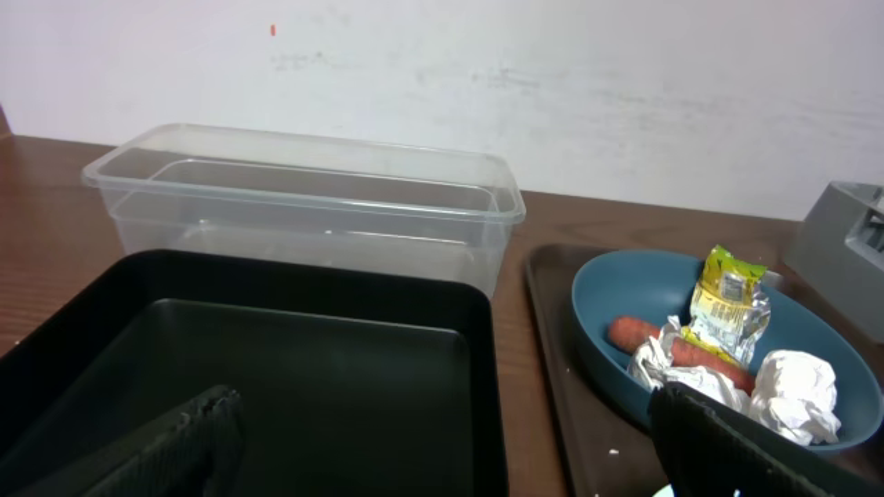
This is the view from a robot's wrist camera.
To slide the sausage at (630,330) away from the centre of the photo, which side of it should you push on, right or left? left
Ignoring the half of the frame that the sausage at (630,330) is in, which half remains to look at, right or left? left
